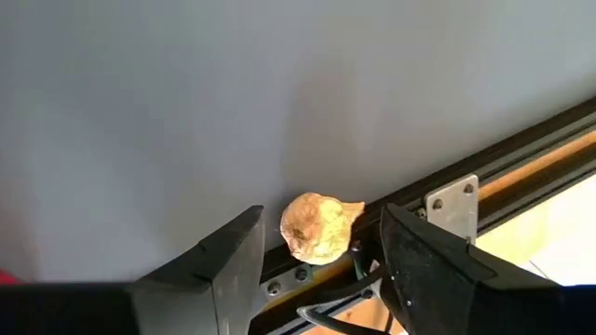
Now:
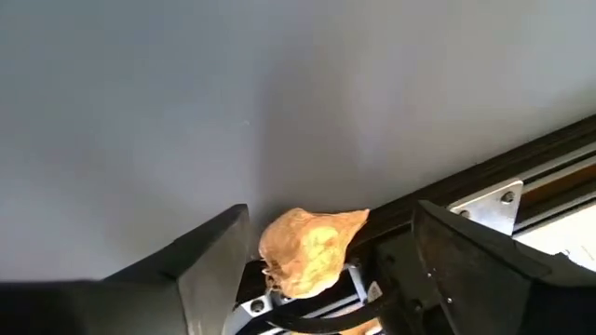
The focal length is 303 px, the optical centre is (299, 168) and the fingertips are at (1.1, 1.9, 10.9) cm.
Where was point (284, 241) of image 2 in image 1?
[304, 211]
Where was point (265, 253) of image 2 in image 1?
[287, 226]
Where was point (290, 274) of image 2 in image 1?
[310, 237]
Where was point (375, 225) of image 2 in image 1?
[371, 215]
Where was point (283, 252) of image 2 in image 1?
[304, 220]
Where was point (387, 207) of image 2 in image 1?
[378, 201]
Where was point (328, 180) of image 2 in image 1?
[334, 172]
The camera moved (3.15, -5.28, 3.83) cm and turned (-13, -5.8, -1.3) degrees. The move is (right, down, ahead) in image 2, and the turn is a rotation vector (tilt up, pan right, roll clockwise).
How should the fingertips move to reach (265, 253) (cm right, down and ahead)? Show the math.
In image 1: (287, 226)
Lens distortion: small
Without the rotation = (287, 226) rotated by (13, 5.8, 1.3) degrees = (317, 157)
Disparity in y = 157 - 253 = -96 px
Pixels from centre = 157 - 168 = -11 px
Depth = (focal length * move down - pixels from centre * move ahead) / disparity = (303 * (-5.28) - (-11) * 3.83) / (-96) = (-1599.84 - (-42.13)) / (-96) = -1557.71 / (-96) = 16.2 cm
Right of the camera = (x - centre x) * depth / focal length = (265 - 299) * 16.2 / 303 = -1.8 cm
Down from the camera = (y - centre y) * depth / focal length = (253 - 168) * 16.2 / 303 = 4.5 cm
From the fingertips = (right, down, depth) - fingertips = (-1.8, 4.5, 16.2) - (1.1, 1.9, 10.9) = (-2.9, 2.6, 5.3) cm
Is that point where the fingertips would close? no
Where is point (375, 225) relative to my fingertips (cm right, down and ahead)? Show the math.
In image 1: (371, 215)
Lens distortion: small
Without the rotation = (371, 215) rotated by (13, 5.8, 1.3) degrees = (403, 148)
Disparity in y = 148 - 225 = -77 px
Pixels from centre = 148 - 168 = -20 px
Depth = (focal length * move down - pixels from centre * move ahead) / disparity = (303 * (-5.28) - (-20) * 3.83) / (-77) = (-1599.84 - (-76.6)) / (-77) = -1523.24 / (-77) = 19.8 cm
Right of the camera = (x - centre x) * depth / focal length = (375 - 299) * 19.8 / 303 = 5.0 cm
Down from the camera = (y - centre y) * depth / focal length = (225 - 168) * 19.8 / 303 = 3.7 cm
From the fingertips = (right, down, depth) - fingertips = (5.0, 3.7, 19.8) - (1.1, 1.9, 10.9) = (3.9, 1.8, 8.9) cm
Is that point where the fingertips would close? no
